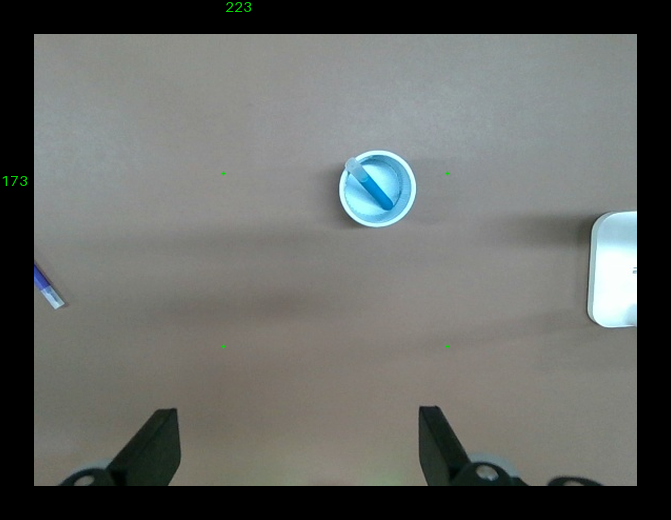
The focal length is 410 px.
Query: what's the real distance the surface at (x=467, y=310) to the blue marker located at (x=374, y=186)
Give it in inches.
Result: 9.6
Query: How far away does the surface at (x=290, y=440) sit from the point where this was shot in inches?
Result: 26.1
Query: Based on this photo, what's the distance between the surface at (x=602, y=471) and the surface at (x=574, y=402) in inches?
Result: 5.4
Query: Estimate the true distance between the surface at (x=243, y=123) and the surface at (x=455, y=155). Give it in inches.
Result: 11.6
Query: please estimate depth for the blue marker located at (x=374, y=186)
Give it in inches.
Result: 20.1
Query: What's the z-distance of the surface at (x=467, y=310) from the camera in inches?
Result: 23.9
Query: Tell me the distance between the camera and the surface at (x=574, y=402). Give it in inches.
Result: 25.0
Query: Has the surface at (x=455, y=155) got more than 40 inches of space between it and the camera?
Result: no
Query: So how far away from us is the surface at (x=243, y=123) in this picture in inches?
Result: 22.1
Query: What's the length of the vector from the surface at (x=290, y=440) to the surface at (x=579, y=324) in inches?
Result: 19.1
